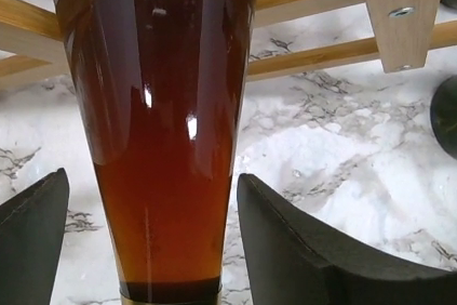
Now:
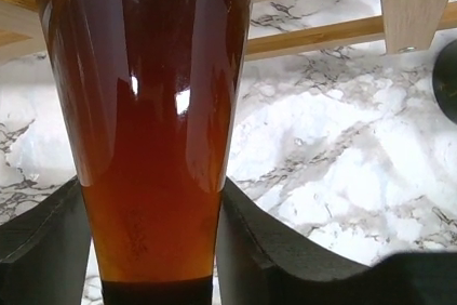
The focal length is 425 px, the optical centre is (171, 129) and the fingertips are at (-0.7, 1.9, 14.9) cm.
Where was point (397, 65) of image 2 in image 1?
[394, 100]
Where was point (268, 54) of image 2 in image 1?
[270, 75]
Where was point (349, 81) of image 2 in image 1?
[347, 115]
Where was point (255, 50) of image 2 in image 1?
[256, 71]
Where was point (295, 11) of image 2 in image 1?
[292, 35]
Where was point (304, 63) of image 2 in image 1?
[302, 97]
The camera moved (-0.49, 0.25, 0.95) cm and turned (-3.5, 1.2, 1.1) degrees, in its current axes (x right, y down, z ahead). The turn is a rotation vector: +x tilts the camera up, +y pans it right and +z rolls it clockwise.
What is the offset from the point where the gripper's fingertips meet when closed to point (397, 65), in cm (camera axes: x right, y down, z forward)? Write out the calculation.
In image 1: (394, 100)
Lens distortion: small, but the parallax is too slight for a reliable depth
Estimated depth ~ 32.0 cm
Right of the camera ~ 17.2 cm
Down from the camera ~ -4.9 cm
Offset = (right, down, depth) - fingertips = (17.2, -4.9, 32.0) - (-0.7, 1.9, 14.9) = (17.9, -6.8, 17.1) cm
Is that point where the fingertips would close? no
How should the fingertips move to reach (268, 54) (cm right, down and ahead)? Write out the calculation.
In image 1: (270, 75)
Lens distortion: small
Corrected for the turn = (270, 75) rotated by (3.5, -1.2, -1.1) degrees = (260, 47)
Disparity in x = 260 - 268 = -8 px, too small to triangulate
Estimated depth ~ 24.4 cm
Right of the camera = (x - centre x) * depth / focal length = (268 - 171) * 24.4 / 425 = 5.6 cm
Down from the camera = (y - centre y) * depth / focal length = (54 - 129) * 24.4 / 425 = -4.3 cm
Offset = (right, down, depth) - fingertips = (5.6, -4.3, 24.4) - (-0.7, 1.9, 14.9) = (6.3, -6.2, 9.5) cm
Is that point where the fingertips would close? no
